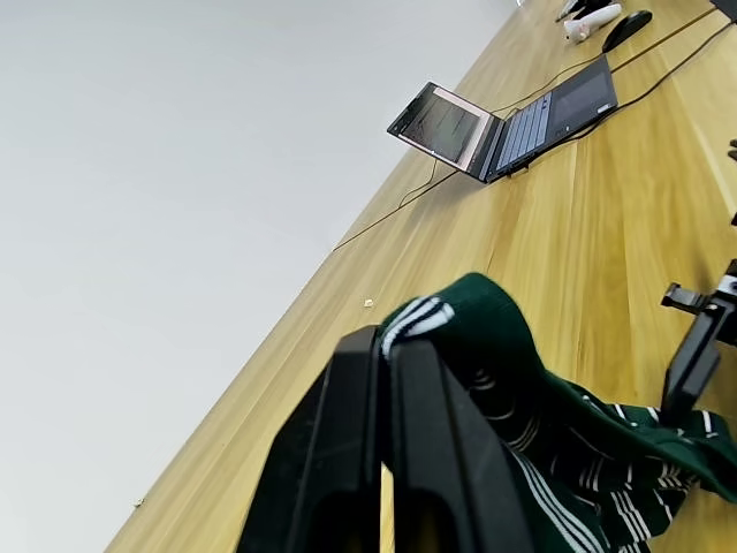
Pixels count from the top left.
(1) Estimate the camera's range to pixel (703,283). Report lengths in cm.
Solution: approx. 25 cm
(2) Taking depth into account, what's the distance between pixel (674,369) and pixel (703,283)? Report lengths in cm.
Solution: approx. 12 cm
(3) Measured from the camera, is pixel (609,226) farther than pixel (20,302)?
Solution: no
(4) Please report the distance between the lens and pixel (39,51). Report lengths in cm.
Solution: approx. 62 cm
